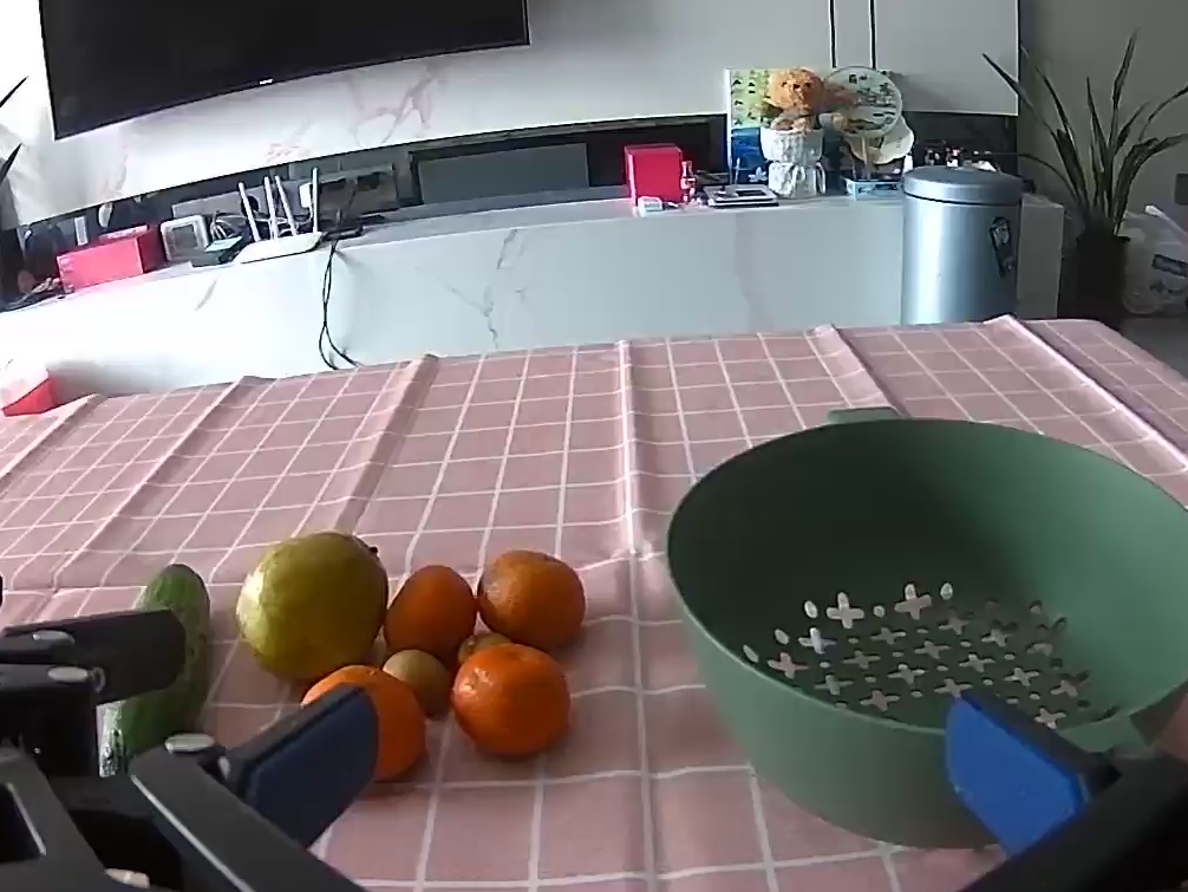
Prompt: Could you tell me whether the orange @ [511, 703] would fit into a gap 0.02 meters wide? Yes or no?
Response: No.

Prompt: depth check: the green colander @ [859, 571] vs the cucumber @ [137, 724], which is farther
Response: The green colander.

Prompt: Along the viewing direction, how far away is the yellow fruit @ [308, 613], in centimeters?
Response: Approximately 32.9 centimeters.

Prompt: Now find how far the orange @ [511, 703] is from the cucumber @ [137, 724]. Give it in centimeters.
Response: Approximately 14.6 centimeters.

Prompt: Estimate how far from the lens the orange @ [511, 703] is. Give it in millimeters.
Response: Approximately 301 millimeters.

